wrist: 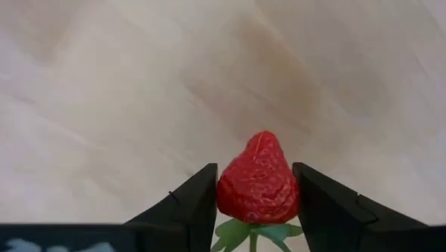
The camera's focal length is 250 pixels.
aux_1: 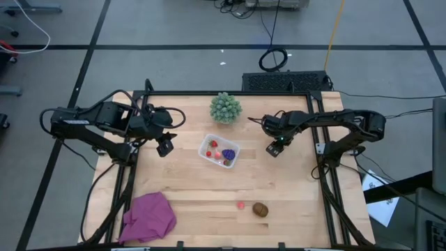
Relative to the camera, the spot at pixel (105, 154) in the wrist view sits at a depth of 15 cm.
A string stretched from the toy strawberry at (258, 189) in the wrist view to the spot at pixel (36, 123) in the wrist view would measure 14 cm.
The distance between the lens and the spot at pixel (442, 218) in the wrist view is 13 cm.
